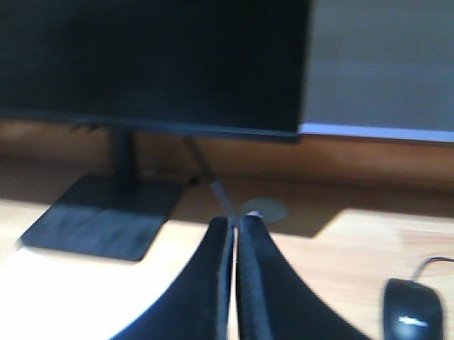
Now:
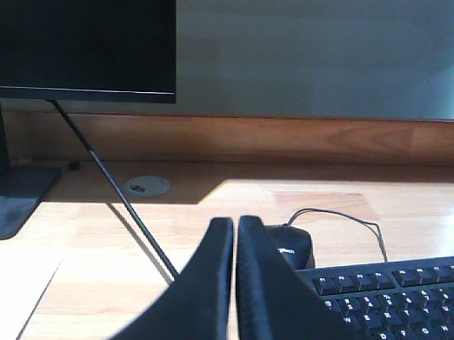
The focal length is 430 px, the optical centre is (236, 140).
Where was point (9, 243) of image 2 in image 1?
[138, 266]
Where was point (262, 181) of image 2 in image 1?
[385, 214]
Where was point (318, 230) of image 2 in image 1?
[450, 288]
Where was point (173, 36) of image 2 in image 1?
[299, 78]
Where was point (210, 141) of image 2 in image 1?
[328, 163]
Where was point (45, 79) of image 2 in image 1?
[173, 118]
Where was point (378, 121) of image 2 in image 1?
out of view
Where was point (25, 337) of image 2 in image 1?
out of view
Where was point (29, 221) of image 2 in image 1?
[155, 243]
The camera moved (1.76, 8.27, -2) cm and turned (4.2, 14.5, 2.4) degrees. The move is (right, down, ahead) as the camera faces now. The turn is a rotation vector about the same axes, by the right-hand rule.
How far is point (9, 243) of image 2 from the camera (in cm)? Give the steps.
Match in image 1: (138, 266)
Lens distortion: small
With the camera's turn undone = (138, 266) rotated by (-4.2, -14.5, -2.4) degrees = (16, 322)
Parallax in y = 322 − 243 = 79 px
Pixels from centre = 322 − 140 = 182 px
Depth = (focal length × move down − pixels from centre × move ahead) ÷ parallax = (430 × 8.27 − 182 × (-2)) ÷ 79 = (3556.1 − (-364)) ÷ 79 = 3920.1 ÷ 79 = 49.6 cm
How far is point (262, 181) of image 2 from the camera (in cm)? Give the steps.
Match in image 1: (385, 214)
Lens distortion: small
With the camera's turn undone = (385, 214) rotated by (-4.2, -14.5, -2.4) degrees = (275, 238)
Parallax in y = 238 − 181 = 57 px
Pixels from centre = 238 − 140 = 98 px
Depth = (focal length × move down − pixels from centre × move ahead) ÷ parallax = (430 × 8.27 − 98 × (-2)) ÷ 57 = (3556.1 − (-196)) ÷ 57 = 3752.1 ÷ 57 = 65.8 cm
